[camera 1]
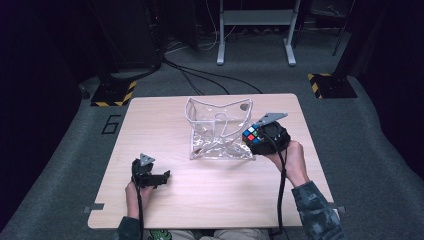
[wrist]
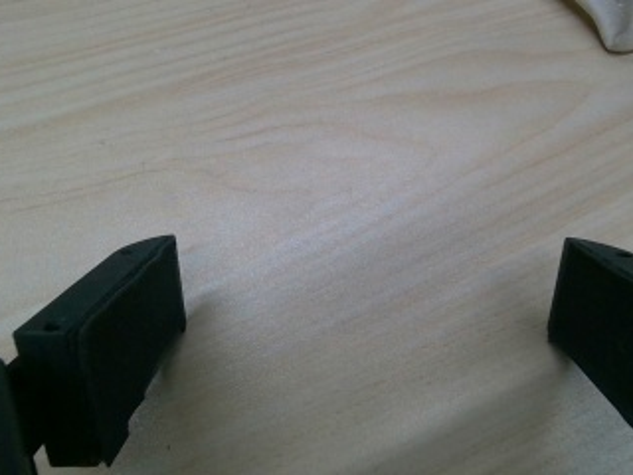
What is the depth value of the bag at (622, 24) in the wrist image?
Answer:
roughly 14.4 cm
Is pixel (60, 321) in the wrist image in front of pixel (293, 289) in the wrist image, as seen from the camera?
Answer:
yep
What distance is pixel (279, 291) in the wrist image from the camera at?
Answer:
roughly 11.1 cm
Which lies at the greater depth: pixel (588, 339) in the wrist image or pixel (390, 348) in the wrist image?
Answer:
pixel (390, 348) in the wrist image
